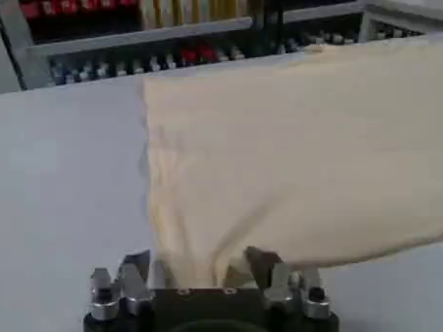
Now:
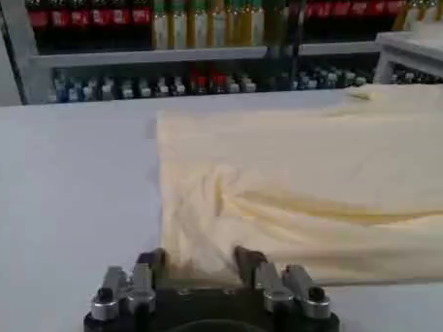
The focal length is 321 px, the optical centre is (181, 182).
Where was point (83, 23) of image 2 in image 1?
[73, 10]
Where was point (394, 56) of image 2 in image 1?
[374, 14]
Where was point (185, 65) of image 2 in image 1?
[176, 43]
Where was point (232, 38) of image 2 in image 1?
[217, 11]
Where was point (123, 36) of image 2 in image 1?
[112, 19]
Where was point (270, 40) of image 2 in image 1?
[253, 9]
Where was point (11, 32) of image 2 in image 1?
[6, 25]
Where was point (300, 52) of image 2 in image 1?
[285, 19]
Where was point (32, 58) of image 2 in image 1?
[28, 49]
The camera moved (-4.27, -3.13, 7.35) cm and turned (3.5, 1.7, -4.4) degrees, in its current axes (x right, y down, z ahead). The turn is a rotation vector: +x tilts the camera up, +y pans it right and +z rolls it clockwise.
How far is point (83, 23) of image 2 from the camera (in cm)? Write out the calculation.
In image 1: (73, 10)
Lens distortion: small
With the camera's turn undone = (73, 10) rotated by (-3.5, -1.7, 4.4) degrees = (78, 25)
Shift in x = 78 - 83 = -5 px, too small to triangulate
Estimated depth ≈ 114.6 cm
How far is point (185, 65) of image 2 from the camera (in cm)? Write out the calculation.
In image 1: (176, 43)
Lens distortion: small
With the camera's turn undone = (176, 43) rotated by (-3.5, -1.7, 4.4) degrees = (176, 65)
Shift in x = 176 - 185 = -9 px, too small to triangulate
Estimated depth ≈ 140.5 cm
